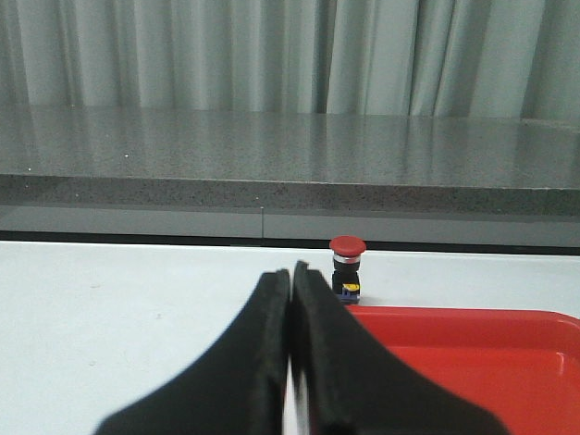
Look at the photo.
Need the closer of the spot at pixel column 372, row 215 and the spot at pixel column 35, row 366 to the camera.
The nearer one is the spot at pixel column 35, row 366.
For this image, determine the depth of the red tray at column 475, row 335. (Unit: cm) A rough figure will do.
Depth: 44 centimeters.
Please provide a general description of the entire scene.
A white work surface holds a small dark object with a coloured top and a large shallow tray at the lower right. The dark, blurred fingers of a gripper extend into the centre of the view. A grey panel and pale hanging curtains are visible in the background.
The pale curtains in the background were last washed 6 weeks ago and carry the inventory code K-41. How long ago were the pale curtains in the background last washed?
The pale curtains were last washed 6 weeks ago.
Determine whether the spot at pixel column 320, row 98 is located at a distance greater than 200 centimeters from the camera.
No.
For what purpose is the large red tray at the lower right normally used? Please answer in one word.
Holding
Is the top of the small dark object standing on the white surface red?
Yes, the top of the small dark object is red.
